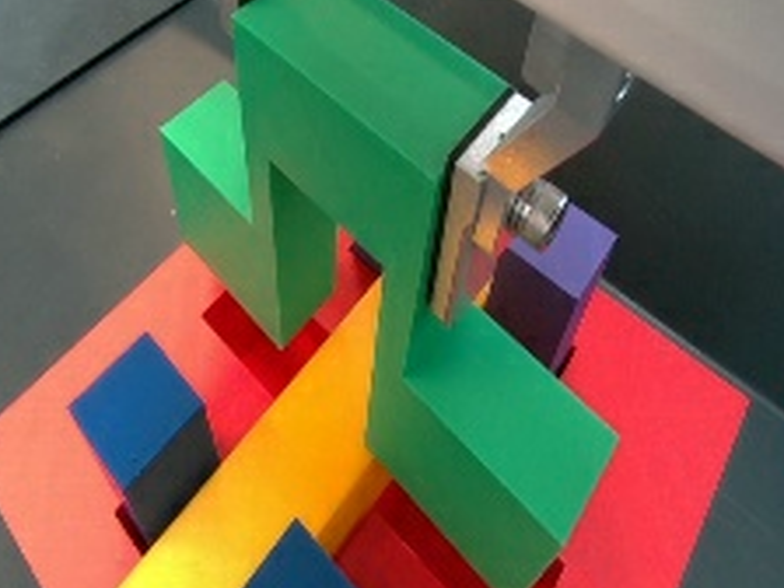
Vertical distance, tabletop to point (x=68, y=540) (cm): 5.4
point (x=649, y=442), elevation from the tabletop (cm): 5.4
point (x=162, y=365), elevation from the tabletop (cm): 10.8
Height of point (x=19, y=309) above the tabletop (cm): 0.0
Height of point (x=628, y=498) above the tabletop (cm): 5.4
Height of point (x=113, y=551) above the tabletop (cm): 5.4
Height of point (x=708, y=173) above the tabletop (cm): 7.0
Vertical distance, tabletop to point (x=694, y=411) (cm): 5.4
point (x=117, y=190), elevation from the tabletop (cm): 0.0
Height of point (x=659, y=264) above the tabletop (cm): 2.4
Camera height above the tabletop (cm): 25.1
